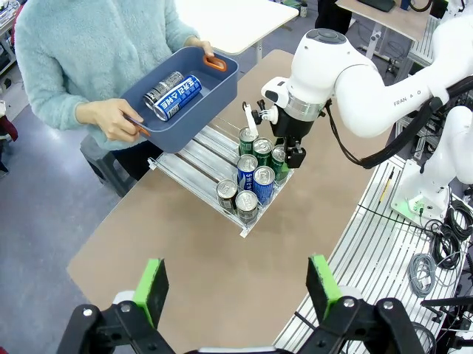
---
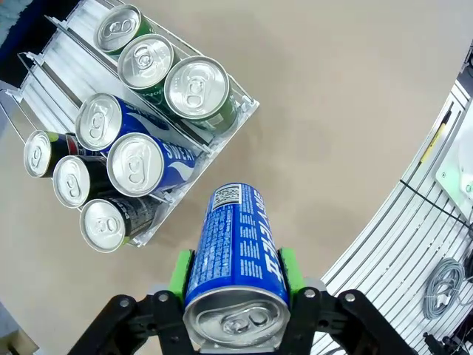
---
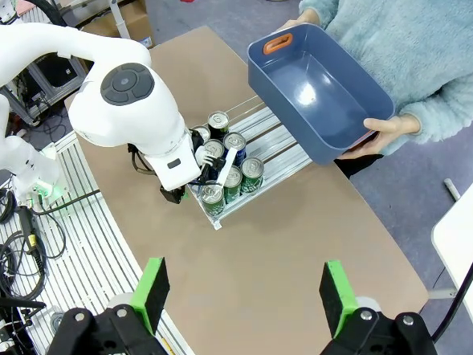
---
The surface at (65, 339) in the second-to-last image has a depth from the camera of 381mm.
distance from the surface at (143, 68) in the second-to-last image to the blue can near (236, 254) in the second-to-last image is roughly 170mm
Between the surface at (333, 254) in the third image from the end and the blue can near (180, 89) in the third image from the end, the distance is 669mm.
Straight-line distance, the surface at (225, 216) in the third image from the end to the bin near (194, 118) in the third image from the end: 286mm.
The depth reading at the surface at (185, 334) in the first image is 588mm.
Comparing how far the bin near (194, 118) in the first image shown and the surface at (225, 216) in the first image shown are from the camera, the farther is the surface at (225, 216) in the first image shown.
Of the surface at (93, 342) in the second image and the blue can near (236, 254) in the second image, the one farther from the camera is the blue can near (236, 254) in the second image.
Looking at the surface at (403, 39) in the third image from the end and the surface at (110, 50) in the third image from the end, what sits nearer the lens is the surface at (110, 50) in the third image from the end.
